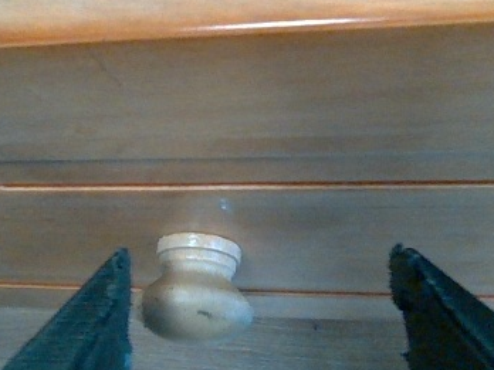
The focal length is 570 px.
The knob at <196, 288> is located 1.6 centimeters from the end effector's fingertips.
